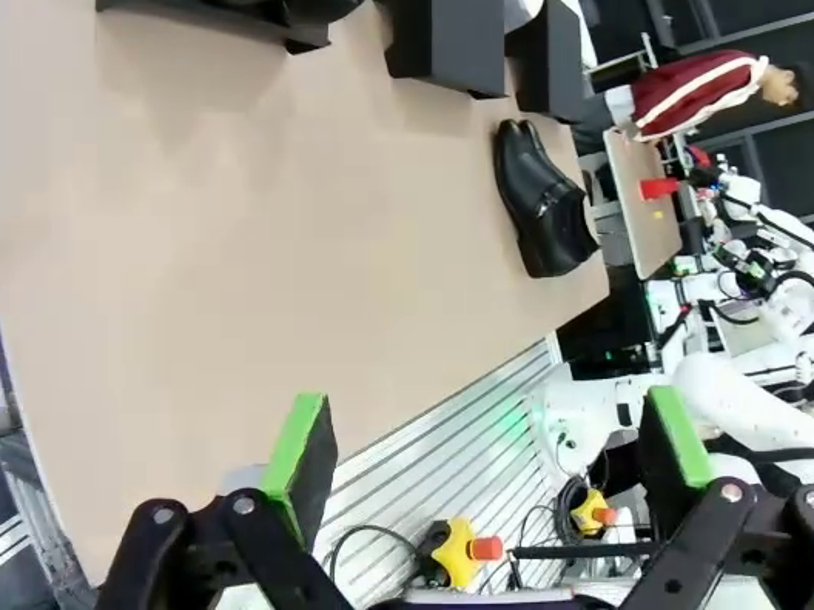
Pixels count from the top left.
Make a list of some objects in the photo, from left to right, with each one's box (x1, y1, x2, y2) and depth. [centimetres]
- black leather shoe: [493, 120, 597, 277]; 87.4 cm
- red cloth: [631, 51, 754, 136]; 239.1 cm

